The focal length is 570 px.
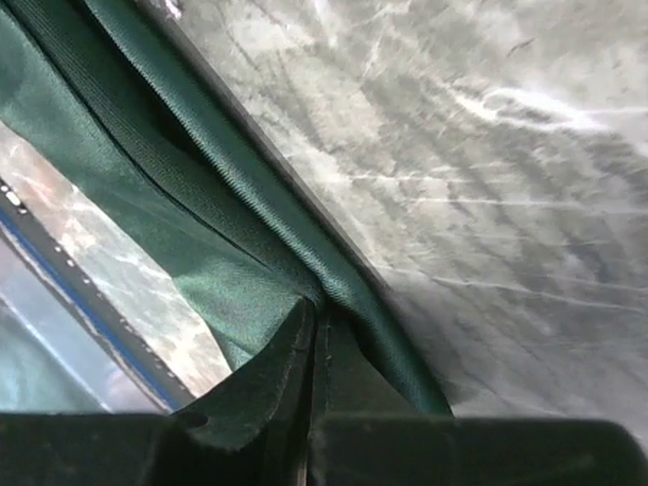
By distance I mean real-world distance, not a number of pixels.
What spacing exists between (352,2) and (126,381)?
1.485 ft

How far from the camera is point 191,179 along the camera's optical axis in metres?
0.130

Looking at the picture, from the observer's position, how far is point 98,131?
0.451 ft

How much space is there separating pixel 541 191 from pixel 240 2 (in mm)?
62

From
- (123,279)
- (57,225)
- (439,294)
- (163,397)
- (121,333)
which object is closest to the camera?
(439,294)

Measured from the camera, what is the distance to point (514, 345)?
11.2 centimetres

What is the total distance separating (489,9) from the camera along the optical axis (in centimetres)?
7.2

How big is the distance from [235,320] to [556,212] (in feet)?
0.373

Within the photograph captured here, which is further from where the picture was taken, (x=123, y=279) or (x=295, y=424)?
(x=123, y=279)

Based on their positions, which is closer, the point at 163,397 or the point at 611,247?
the point at 611,247

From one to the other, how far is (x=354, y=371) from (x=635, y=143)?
0.055 meters

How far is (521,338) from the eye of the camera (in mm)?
109

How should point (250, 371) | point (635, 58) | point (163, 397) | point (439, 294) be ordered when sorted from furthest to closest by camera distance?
point (163, 397)
point (439, 294)
point (250, 371)
point (635, 58)

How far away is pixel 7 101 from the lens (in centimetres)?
16.2

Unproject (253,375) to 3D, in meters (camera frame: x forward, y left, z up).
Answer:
(0.094, 0.012, -0.022)

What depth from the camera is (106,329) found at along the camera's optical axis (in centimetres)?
38.7

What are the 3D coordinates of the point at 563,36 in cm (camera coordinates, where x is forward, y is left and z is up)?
(6.8, -2.9, 2.5)

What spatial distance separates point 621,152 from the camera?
73 mm

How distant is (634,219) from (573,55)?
0.082 feet

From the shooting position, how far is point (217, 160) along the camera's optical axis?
12.4 cm

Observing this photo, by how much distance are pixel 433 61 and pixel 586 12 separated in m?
0.023

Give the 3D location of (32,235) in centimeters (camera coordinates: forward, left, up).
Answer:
(36.4, 18.5, 0.5)

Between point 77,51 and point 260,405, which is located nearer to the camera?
point 260,405
